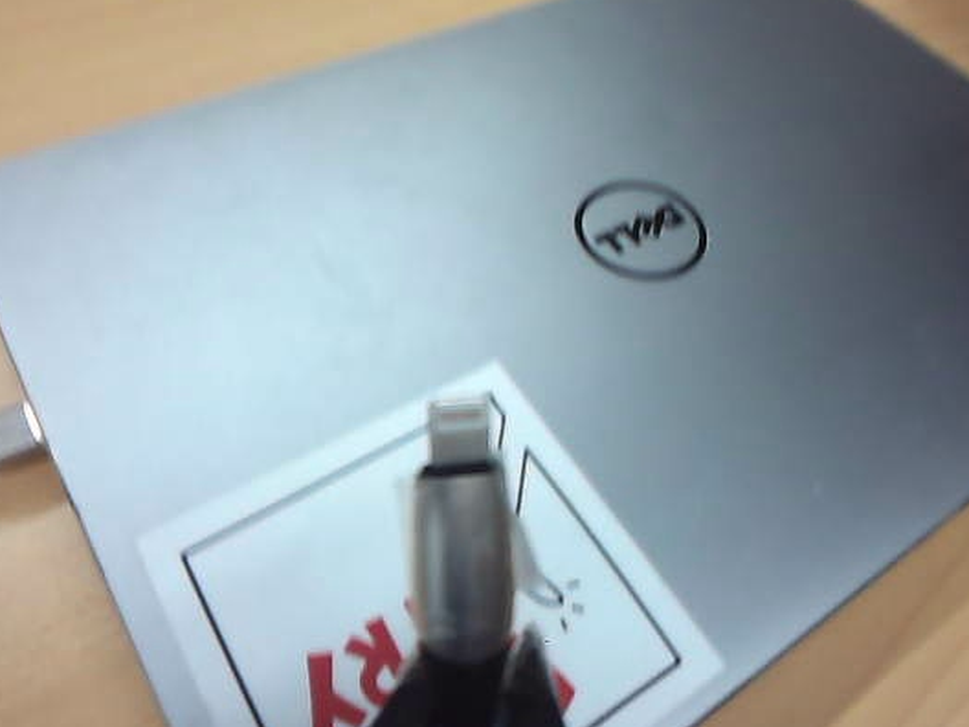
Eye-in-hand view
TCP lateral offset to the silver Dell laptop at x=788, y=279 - right by 7.4 centimetres
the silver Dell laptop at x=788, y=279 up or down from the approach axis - down
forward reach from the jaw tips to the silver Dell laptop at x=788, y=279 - 15.7 centimetres
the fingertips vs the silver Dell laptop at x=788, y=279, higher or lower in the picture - lower
